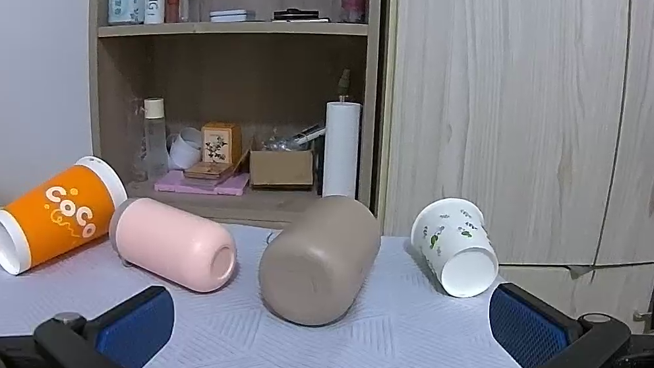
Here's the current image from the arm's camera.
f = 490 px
The pink cup seen at (180,246): how wide?

Around 5.9 centimetres.

